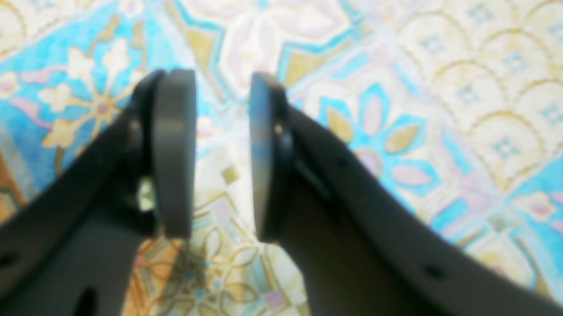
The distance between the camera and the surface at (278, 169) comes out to nine centimetres.
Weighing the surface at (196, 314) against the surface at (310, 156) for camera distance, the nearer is the surface at (310, 156).
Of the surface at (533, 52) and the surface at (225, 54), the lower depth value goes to the surface at (225, 54).
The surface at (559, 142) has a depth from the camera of twenty-one centimetres.
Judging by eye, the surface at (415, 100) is twenty centimetres from the camera.
